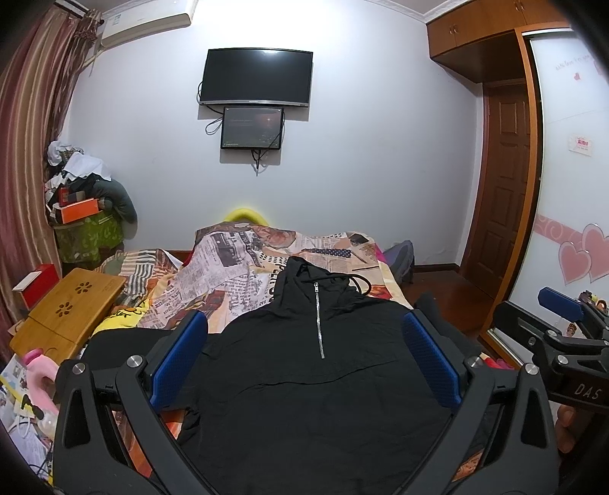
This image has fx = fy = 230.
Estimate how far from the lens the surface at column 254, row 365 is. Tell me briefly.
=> 0.38 m from the camera.
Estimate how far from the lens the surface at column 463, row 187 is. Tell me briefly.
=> 1.85 m from the camera.
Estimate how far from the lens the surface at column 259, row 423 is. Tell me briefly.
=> 0.25 m from the camera.
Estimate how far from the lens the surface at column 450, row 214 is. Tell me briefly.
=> 1.92 m from the camera.
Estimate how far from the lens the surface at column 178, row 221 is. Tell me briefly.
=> 1.50 m from the camera.
